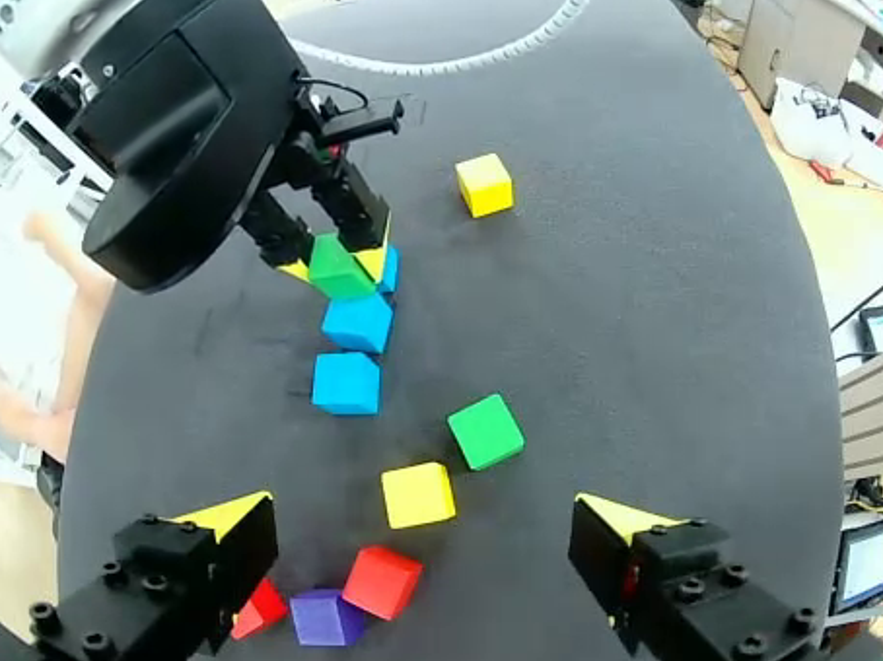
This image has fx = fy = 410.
Seen from the camera, the offset of the purple cube near (327, 623) from the red cube near (384, 580) is 31 millimeters to the left, 29 millimeters down and 4 millimeters back.
To reach the green cube near (487, 430), the purple cube near (327, 623) would have to move horizontally in the image, toward the right.
Left/right direction to push the green cube near (487, 430) to the blue cube near (349, 376): left.
camera-frame move from the purple cube near (327, 623) to the yellow cube near (417, 488): 48 millimeters to the right, 76 millimeters up and 18 millimeters forward
